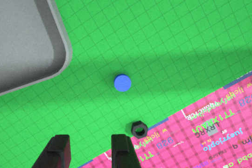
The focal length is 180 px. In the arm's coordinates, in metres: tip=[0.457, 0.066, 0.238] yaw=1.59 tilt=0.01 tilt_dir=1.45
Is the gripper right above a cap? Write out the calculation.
Cap: pixel (122, 82)
Going straight down, the gripper lands at: (99, 76)
Error right in the image ≈ 0.037 m
Error up in the image ≈ -0.008 m
Image right, in the arm's axes = (cos(yaw), sin(yaw)) = (cos(1.59), sin(1.59)) = (-0.019, 1.000)
Image up, in the arm's axes = (-sin(yaw), cos(yaw)) = (-1.000, -0.019)
Move = error right × image right + error up × image up = 0.037 × (-0.019, 1.000) + (-0.008) × (-1.000, -0.019) = (0.007, 0.037) m
Goal = tip + move = (0.457, 0.066) + (0.007, 0.037) = (0.464, 0.103) m
Length of the move = √(0.007² + 0.037²) = 0.038 m
Lined up (within 0.02 m)? 0.038 ≥ 0.02, so no
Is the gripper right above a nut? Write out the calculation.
Nut: pixel (141, 133)
Going straight down, the gripper lands at: (99, 76)
Error right in the image ≈ 0.071 m
Error up in the image ≈ -0.101 m
Image right, in the arm's axes = (cos(yaw), sin(yaw)) = (cos(1.59), sin(1.59)) = (-0.019, 1.000)
Image up, in the arm's axes = (-sin(yaw), cos(yaw)) = (-1.000, -0.019)
Move = error right × image right + error up × image up = 0.071 × (-0.019, 1.000) + (-0.101) × (-1.000, -0.019) = (0.100, 0.073) m
Goal = tip + move = (0.457, 0.066) + (0.100, 0.073) = (0.557, 0.139) m
Length of the move = √(0.100² + 0.073²) = 0.124 m
Lined up (within 0.02 m)? 0.124 ≥ 0.02, so no
